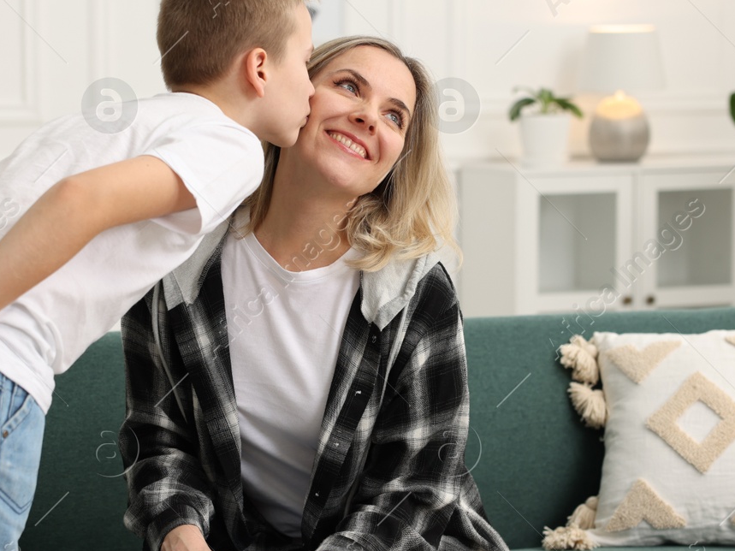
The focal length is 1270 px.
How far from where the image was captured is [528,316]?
234 cm

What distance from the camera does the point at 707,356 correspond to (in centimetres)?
229

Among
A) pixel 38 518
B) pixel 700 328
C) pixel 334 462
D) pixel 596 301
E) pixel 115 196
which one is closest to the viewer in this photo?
pixel 115 196

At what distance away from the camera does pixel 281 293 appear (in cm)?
175

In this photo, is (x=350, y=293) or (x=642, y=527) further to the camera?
(x=642, y=527)

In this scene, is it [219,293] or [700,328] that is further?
[700,328]

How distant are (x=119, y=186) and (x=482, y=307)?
10.7 ft

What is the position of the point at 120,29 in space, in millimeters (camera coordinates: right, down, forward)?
(-787, -784, 3988)

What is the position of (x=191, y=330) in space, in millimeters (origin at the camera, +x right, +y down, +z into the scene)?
(-240, 75, 1708)

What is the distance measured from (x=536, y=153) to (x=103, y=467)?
2597 mm

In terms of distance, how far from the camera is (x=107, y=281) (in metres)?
1.32

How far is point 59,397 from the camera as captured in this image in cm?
202

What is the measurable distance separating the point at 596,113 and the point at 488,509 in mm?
2490

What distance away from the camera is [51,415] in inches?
79.1

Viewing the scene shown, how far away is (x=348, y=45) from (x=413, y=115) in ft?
0.46

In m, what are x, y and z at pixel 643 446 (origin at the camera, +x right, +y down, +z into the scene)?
(0.47, 0.29, 2.20)

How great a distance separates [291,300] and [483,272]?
270 cm

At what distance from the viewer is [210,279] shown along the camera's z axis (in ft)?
5.72

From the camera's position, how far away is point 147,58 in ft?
13.2

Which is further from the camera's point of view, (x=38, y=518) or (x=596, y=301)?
(x=596, y=301)

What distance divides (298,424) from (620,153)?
293 centimetres

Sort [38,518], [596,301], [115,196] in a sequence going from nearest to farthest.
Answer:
[115,196] → [38,518] → [596,301]

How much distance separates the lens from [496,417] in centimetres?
224
